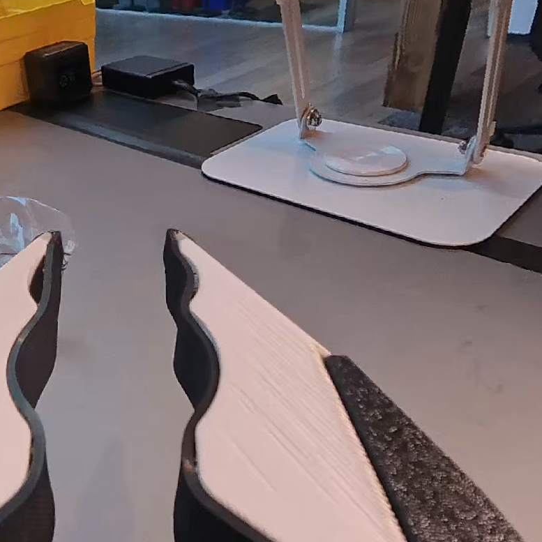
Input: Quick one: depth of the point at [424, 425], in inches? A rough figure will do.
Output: Approx. 10 in.
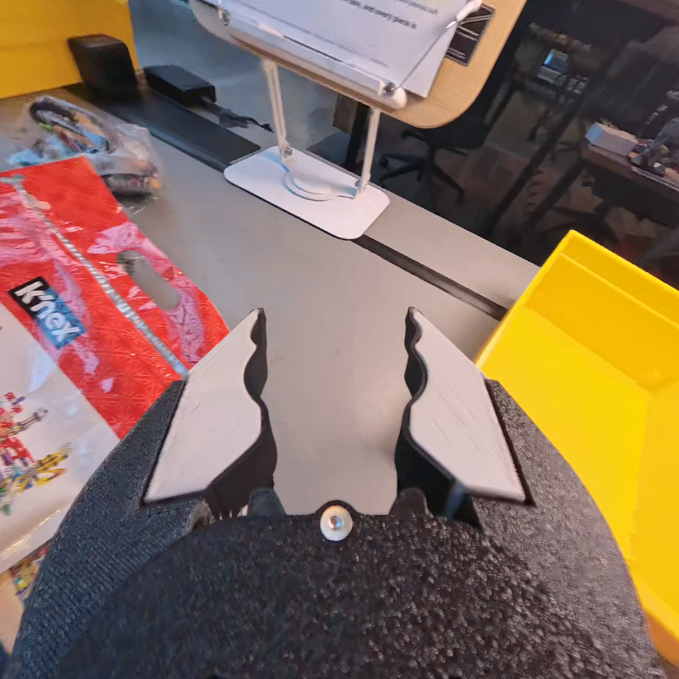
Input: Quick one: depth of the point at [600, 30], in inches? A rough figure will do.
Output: Approx. 39 in.
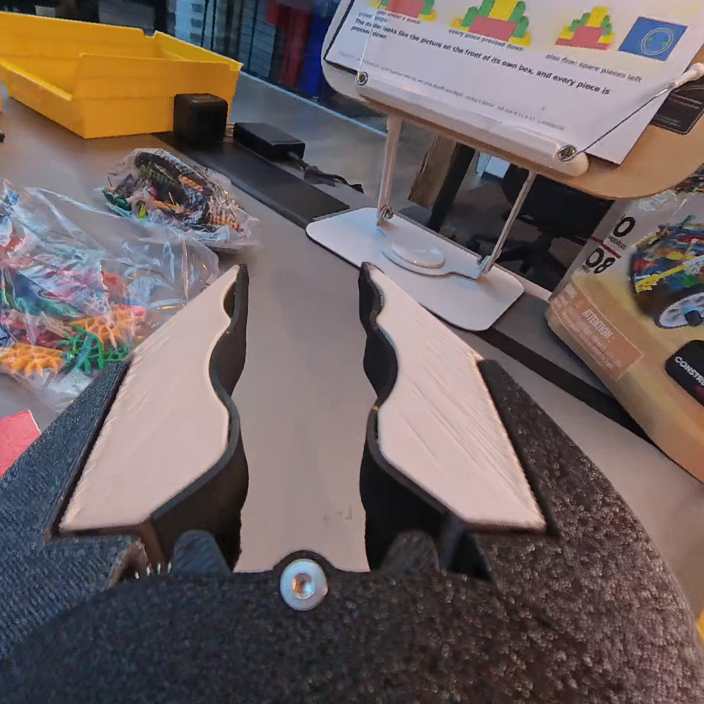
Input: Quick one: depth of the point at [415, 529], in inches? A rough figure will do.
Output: Approx. 3 in.
